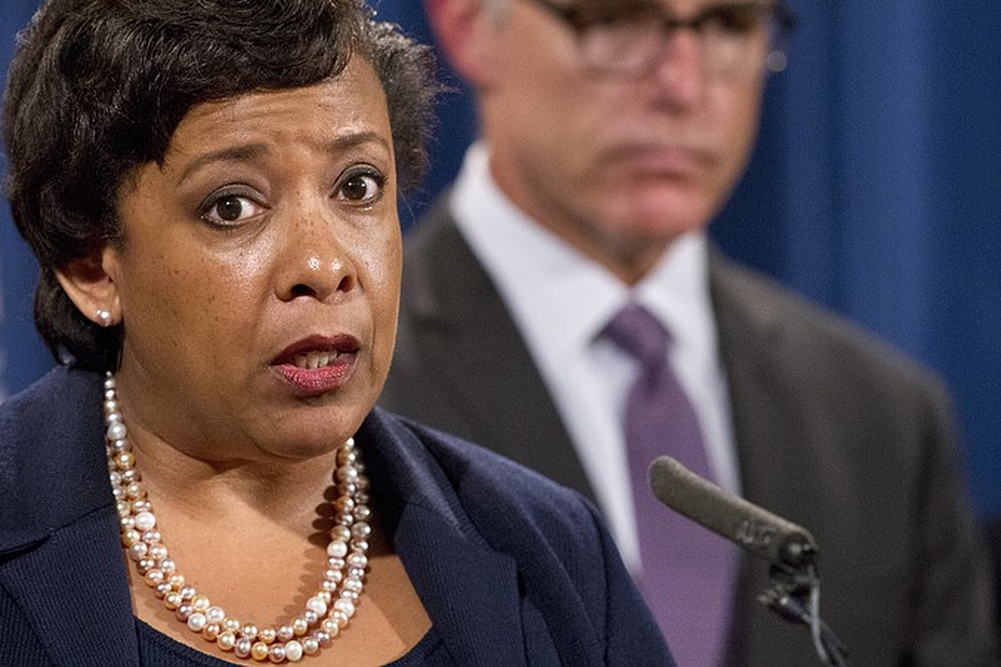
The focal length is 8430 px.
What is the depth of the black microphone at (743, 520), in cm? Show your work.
Opposite edges: (647, 471), (816, 561)
Real size across the line of sight ≈ 9.9 cm
Size in the image = √((816 − 647)² + (561 − 471)²) = 191 px
Depth = focal length × real size ÷ size in the image = 8430 × 9.9 ÷ 191 = 436.9 cm
